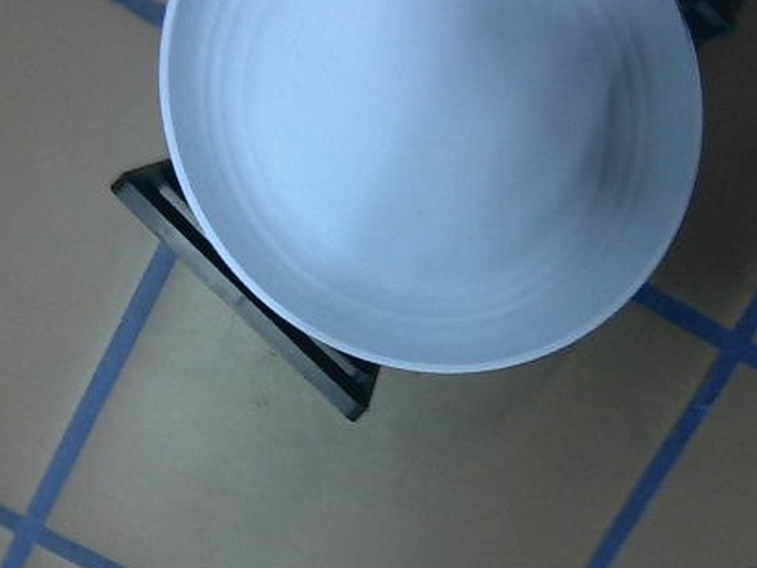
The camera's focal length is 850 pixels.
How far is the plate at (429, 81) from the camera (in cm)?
30.3
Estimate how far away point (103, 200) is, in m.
0.343
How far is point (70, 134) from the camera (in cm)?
33.7
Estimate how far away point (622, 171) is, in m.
0.327
